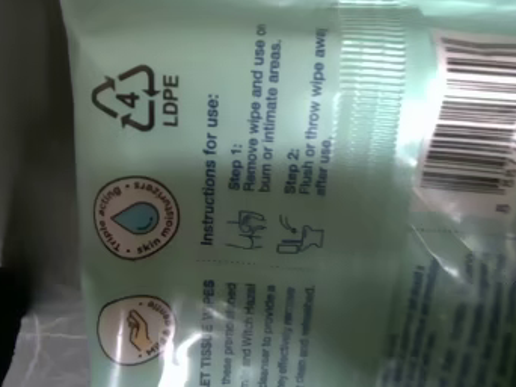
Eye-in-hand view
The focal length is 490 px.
To push the barcode toward the teal packet at (337, 67), should I put my hand on the left or right side of the barcode, as seen from the camera? Return JSON.
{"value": "right"}
Which way in the image would the teal packet at (337, 67) need to slide to cover the barcode, right or left? Return JSON.
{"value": "right"}
